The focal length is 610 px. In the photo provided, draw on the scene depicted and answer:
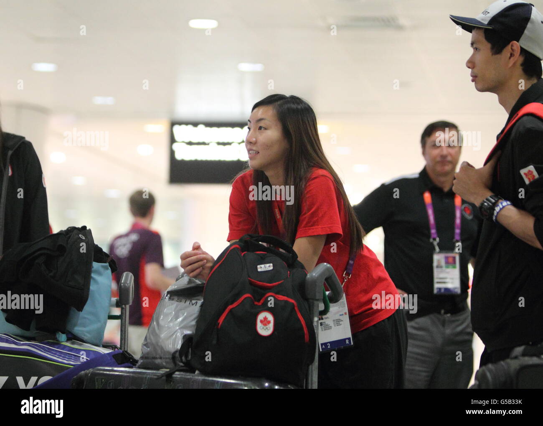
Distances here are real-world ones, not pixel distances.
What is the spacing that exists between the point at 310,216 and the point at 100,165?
11.1 metres

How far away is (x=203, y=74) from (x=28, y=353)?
5.04 m

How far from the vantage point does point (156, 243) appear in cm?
495

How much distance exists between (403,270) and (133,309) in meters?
2.55

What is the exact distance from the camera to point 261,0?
189 inches

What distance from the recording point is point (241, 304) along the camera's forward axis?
1.55 metres

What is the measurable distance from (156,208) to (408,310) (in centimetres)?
1304

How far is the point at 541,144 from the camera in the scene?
1557 millimetres

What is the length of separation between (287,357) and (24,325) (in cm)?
98

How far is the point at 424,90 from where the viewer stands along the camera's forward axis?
7.05 meters

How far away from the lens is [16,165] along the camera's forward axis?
2.35 metres

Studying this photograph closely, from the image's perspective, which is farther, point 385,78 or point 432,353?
point 385,78

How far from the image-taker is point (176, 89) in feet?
23.4

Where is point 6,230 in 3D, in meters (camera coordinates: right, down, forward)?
(-1.01, 0.07, 2.32)

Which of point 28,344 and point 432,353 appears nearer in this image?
point 28,344

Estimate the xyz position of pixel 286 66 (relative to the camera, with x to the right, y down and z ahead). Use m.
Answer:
(0.16, -1.54, 6.40)

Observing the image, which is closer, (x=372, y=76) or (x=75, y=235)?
(x=75, y=235)

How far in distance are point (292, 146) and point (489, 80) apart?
2.10 ft

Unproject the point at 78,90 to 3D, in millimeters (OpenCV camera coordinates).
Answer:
(-2319, -1467, 7340)

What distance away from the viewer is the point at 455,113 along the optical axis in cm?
812

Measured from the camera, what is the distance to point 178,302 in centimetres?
182

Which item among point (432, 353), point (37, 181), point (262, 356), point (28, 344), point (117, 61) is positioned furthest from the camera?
point (117, 61)

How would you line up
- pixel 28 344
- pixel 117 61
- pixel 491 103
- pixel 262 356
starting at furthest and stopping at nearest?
pixel 491 103 > pixel 117 61 > pixel 28 344 > pixel 262 356
